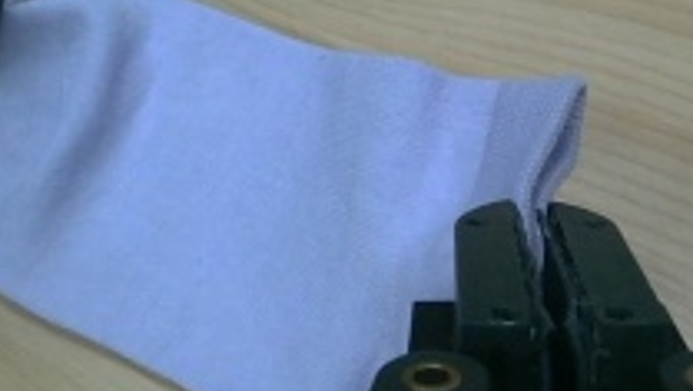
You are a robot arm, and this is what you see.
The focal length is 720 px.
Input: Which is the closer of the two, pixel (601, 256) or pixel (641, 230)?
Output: pixel (601, 256)
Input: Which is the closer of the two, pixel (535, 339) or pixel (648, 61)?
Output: pixel (535, 339)
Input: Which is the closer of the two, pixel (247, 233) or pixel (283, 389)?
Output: pixel (283, 389)
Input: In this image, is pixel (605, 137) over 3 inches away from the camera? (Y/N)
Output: Y
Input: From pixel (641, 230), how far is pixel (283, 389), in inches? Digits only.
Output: 3.3
